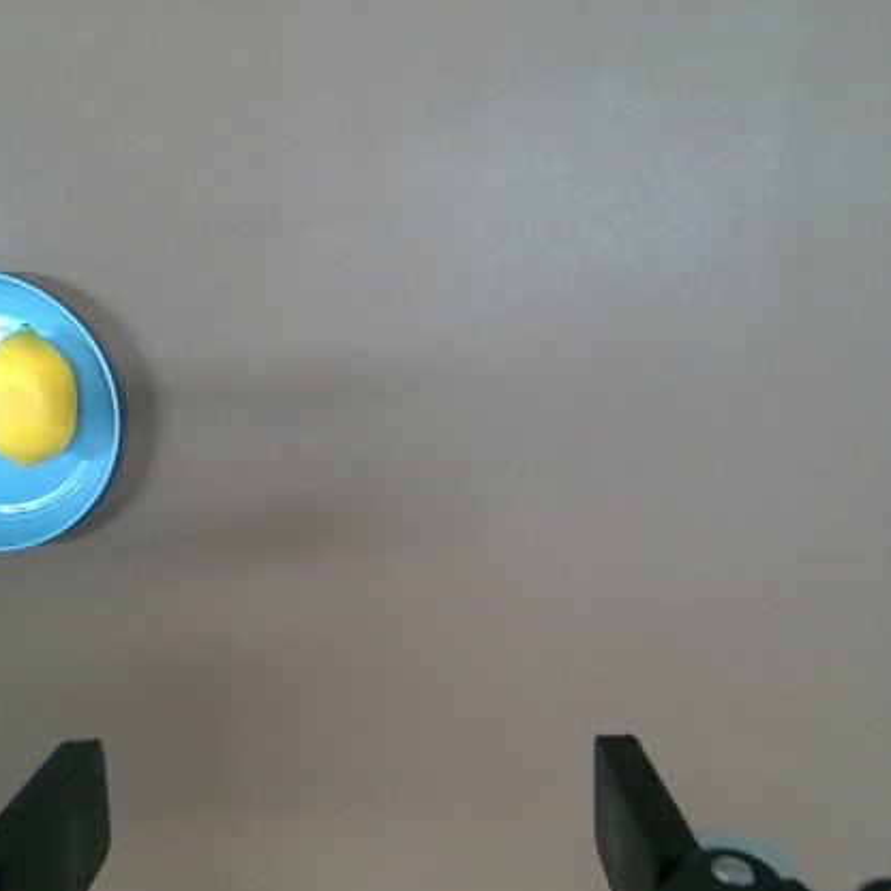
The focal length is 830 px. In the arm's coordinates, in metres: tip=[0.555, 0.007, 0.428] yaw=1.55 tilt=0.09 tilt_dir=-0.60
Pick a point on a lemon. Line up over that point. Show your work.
Lemon: at (24, 388)
Going straight down, the gripper lands at: (415, 415)
Offset right in the picture ≈ -0.246 m
Offset up in the picture ≈ 0.030 m
Picture right, in the arm's axes = (cos(yaw), sin(yaw)) = (cos(1.55), sin(1.55)) = (0.021, 1.000)
Picture up, in the arm's axes = (-sin(yaw), cos(yaw)) = (-1.000, 0.021)
Move = offset right × picture right + offset up × picture up = -0.246 × (0.021, 1.000) + 0.030 × (-1.000, 0.021) = (-0.035, -0.245) m
Target = tip + move = (0.555, 0.007) + (-0.035, -0.245) = (0.520, -0.238) m
Distance to move = √((-0.035)² + (-0.245)²) = 0.247 m
Lined up already (within 0.02 m)? 0.247 ≥ 0.02, so no
